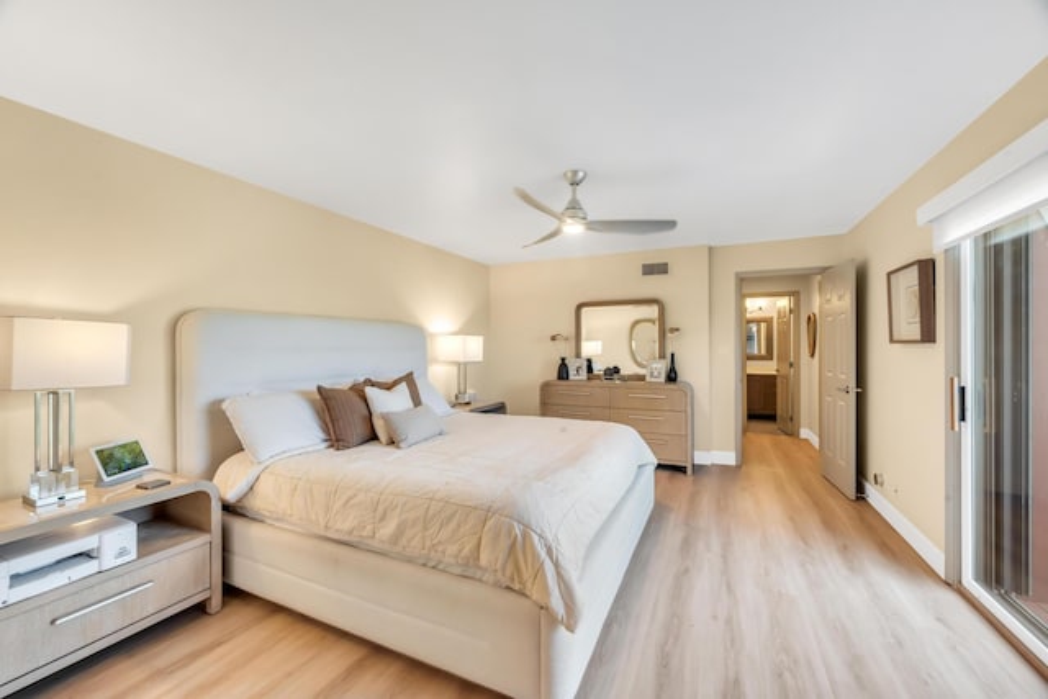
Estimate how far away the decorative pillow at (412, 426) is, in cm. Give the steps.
Endpoints: (386, 431), (442, 420)
True size ≈ 35.2 cm
Size in the image = √((442 − 386)² + (431 − 420)²) = 57 px
Focal length ≈ 440 px
Distance = focal length × true size ÷ size in the image = 440 × 35.2 ÷ 57 = 271.7 cm
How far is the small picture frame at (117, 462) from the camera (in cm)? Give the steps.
Endpoints: (96, 469), (148, 456)
True size ≈ 26.0 cm
Size in the image = √((148 − 96)² + (469 − 456)²) = 54 px
Distance = focal length × true size ÷ size in the image = 440 × 26.0 ÷ 54 = 211.9 cm
